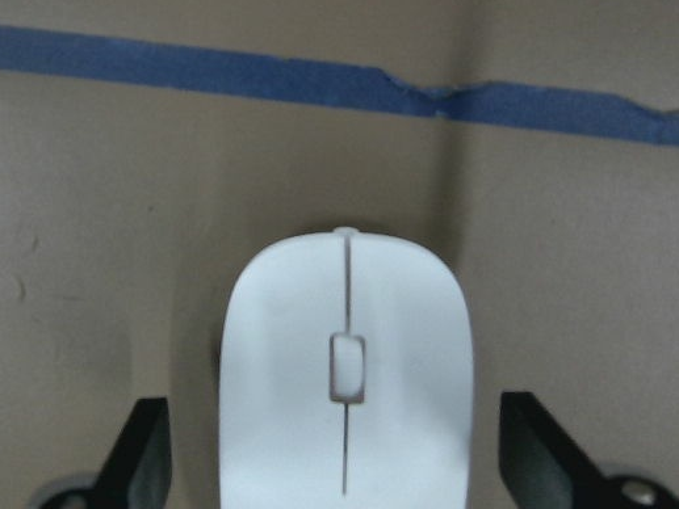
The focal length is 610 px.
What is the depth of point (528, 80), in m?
0.14
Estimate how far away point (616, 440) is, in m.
0.16
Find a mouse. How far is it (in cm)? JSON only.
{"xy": [346, 354], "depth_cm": 13.4}
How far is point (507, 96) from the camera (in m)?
0.14
